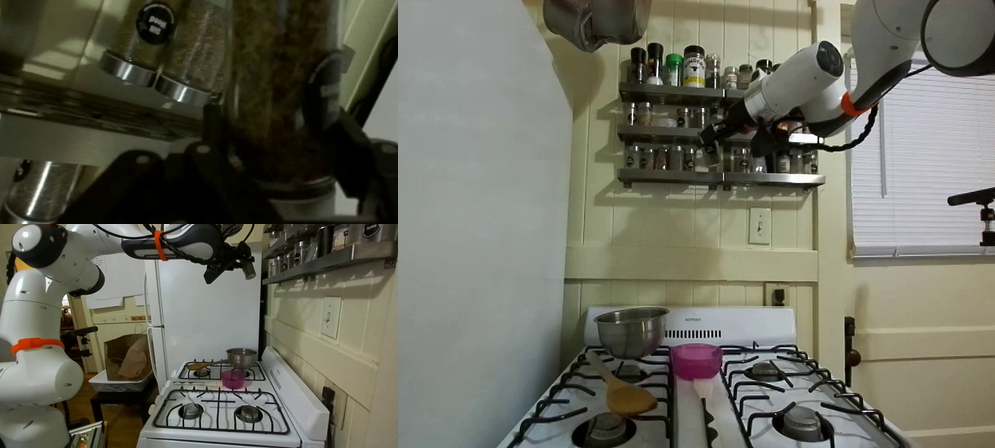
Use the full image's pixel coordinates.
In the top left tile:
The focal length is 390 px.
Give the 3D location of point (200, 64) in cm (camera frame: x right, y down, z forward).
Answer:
(0.1, -3.6, 30.0)

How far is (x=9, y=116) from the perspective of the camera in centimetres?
21.5

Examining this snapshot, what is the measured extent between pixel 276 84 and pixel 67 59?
220 mm

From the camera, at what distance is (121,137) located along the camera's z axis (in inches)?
10.37

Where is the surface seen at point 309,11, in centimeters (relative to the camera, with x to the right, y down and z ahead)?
(3.7, -3.4, 12.9)

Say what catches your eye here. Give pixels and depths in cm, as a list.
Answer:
- shelf jars (138,42): 28.6 cm

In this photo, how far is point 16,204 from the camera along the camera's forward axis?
0.292 metres

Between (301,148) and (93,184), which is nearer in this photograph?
(93,184)

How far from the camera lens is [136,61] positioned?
29.1 cm

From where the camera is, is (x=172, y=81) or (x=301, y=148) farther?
(x=172, y=81)

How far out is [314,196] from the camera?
0.140 meters

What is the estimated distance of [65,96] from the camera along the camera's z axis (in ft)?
1.030

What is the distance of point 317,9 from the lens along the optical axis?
130 millimetres

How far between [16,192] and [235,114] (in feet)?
0.707

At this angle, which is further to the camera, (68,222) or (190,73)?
(190,73)

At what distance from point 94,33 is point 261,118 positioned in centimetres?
21.5

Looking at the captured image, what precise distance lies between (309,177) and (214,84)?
18.7 cm

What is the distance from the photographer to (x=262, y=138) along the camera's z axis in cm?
13.9
